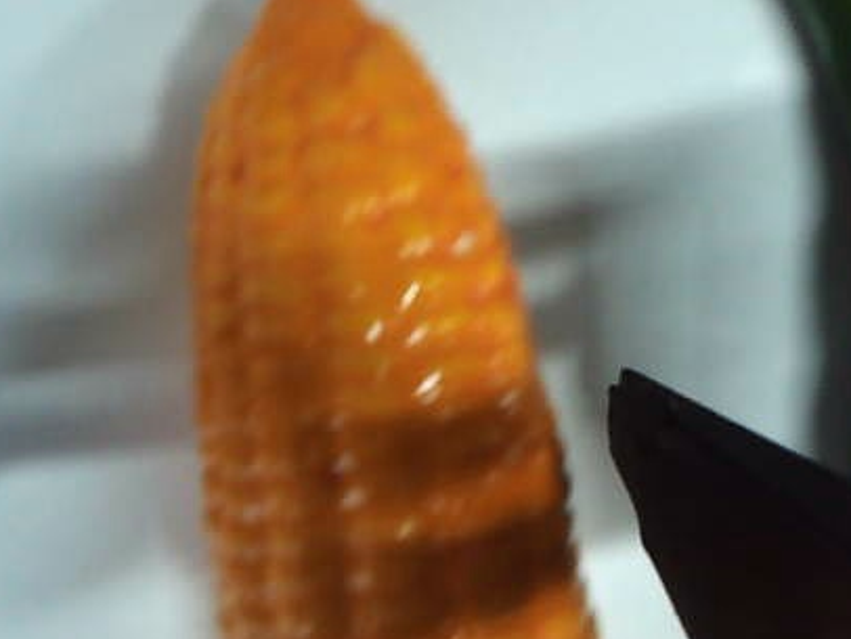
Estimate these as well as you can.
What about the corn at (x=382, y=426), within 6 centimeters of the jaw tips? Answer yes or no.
Yes
